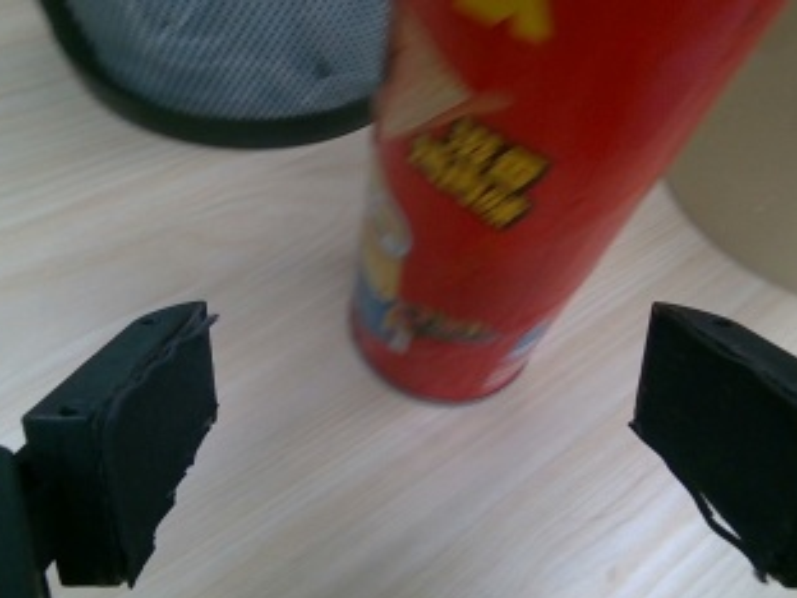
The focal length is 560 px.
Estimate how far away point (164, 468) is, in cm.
7.8
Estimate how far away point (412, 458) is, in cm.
18.3
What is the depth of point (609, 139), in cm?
9.7
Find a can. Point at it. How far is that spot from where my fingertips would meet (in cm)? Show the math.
Where the fingertips would meet: pixel (431, 338), depth ≈ 11.2 cm
Can: pixel (547, 95), depth ≈ 9.2 cm
Forward = object depth - fingertip depth = 9.2 - 11.2 = -2.0 cm
Right of the fingertips ≈ 1.8 cm
Down from the fingertips ≈ -4.2 cm
Distance = sqrt(forward^2 + right^2 + down^2) = sqrt((-2.0)^2 + 1.8^2 + (-4.2)^2) = 5.0 cm
